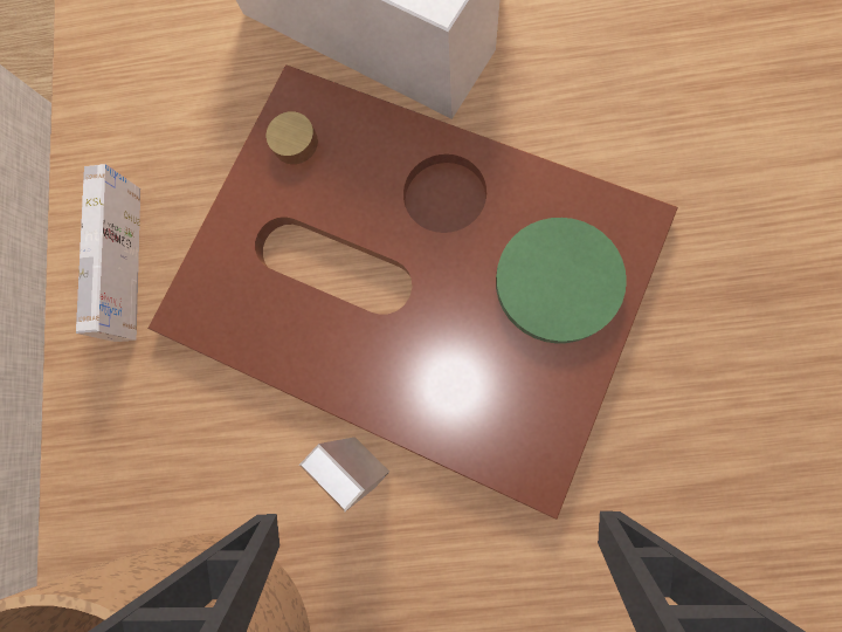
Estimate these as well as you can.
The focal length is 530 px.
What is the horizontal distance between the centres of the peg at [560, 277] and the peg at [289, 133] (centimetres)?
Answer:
14
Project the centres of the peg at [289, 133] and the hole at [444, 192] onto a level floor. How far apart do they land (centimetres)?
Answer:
7
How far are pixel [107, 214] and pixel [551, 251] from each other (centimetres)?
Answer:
19
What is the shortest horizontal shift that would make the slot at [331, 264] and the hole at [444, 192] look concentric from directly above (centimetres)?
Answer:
6
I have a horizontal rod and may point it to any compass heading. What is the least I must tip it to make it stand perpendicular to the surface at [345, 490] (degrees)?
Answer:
90
